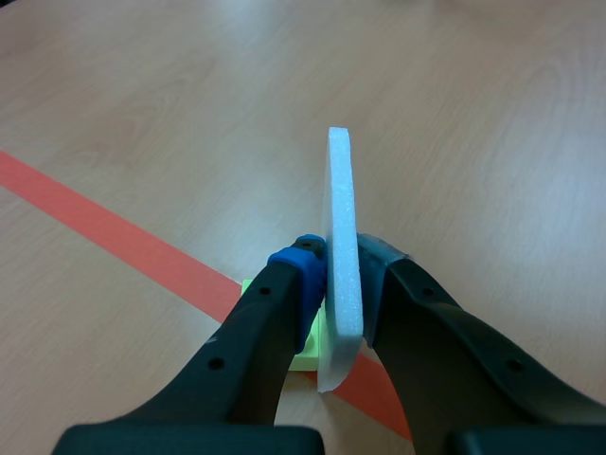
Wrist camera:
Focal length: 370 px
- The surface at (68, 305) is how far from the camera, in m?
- approx. 0.179 m
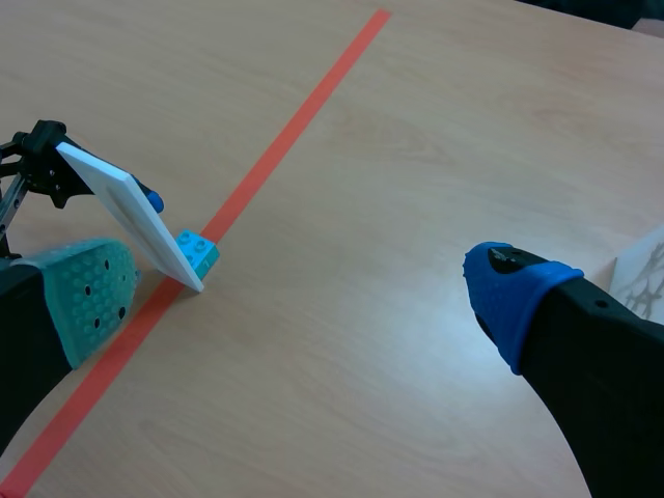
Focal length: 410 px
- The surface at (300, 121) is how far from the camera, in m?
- approx. 0.435 m
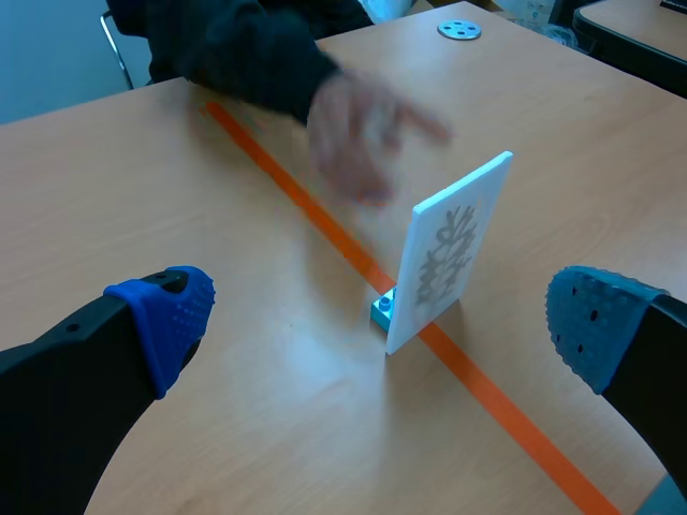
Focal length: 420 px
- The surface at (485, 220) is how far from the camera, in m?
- approx. 0.293 m
